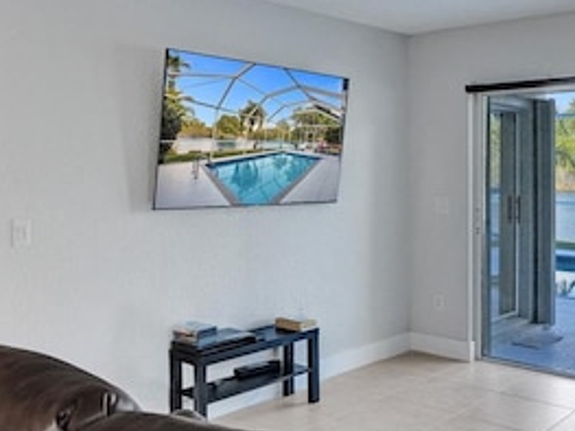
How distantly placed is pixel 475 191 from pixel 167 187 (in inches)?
97.1

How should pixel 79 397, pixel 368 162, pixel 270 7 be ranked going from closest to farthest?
pixel 79 397 → pixel 270 7 → pixel 368 162

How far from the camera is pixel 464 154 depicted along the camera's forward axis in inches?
202

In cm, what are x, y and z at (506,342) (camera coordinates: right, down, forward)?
(169, 97, 534)

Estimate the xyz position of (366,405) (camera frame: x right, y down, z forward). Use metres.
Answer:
(0.48, 1.15, 4.25)

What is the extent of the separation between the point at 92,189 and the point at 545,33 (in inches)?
125

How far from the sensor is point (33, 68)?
10.8ft

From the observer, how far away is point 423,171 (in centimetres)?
540

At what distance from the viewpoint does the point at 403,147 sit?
5440 mm

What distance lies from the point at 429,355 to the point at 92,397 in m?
4.60

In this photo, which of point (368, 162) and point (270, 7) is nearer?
point (270, 7)

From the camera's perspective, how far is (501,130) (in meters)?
5.15

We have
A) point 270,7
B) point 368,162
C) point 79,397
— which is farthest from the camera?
point 368,162

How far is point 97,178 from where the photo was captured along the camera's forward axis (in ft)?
11.6

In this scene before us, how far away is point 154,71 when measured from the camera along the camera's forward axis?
3726 mm

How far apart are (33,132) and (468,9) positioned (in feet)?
9.34

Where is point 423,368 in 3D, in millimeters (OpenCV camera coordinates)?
(986, 1096, 5027)

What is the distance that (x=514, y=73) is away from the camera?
4793mm

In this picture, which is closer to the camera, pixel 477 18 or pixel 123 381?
pixel 123 381

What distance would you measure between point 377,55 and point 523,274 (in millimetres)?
2026

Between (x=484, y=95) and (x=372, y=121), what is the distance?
85cm

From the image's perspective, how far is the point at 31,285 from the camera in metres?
3.32

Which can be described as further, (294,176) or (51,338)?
(294,176)
